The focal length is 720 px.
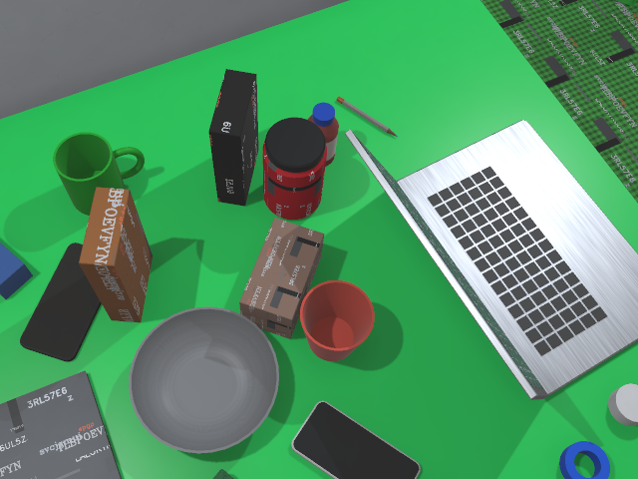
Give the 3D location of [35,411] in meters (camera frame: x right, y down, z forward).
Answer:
(-0.336, 0.204, 0.854)

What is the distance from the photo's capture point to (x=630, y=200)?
104.9 cm

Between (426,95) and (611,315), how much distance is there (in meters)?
0.421

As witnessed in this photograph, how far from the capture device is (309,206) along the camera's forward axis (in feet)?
3.197

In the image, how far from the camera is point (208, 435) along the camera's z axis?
0.851 m

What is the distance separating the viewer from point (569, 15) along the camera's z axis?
2.369 metres

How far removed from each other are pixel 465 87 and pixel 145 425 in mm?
687

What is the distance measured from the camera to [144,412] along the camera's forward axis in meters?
0.841

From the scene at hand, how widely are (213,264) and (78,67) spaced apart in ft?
1.160

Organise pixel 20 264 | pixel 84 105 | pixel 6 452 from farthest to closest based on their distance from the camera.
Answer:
pixel 84 105 > pixel 20 264 > pixel 6 452

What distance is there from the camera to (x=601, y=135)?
216.2 cm

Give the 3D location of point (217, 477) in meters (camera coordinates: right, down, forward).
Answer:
(-0.115, 0.270, 0.819)

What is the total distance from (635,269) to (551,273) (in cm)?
11.8

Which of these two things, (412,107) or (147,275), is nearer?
(147,275)

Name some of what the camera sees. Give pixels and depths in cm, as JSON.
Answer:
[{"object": "box", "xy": [234, 136], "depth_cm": 85.5}, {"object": "phone", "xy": [349, 448], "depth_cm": 86.0}, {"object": "cap", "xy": [631, 404], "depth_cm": 89.0}]

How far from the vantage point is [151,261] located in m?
0.956

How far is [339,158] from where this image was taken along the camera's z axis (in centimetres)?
105.1

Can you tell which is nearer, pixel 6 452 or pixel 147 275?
pixel 6 452
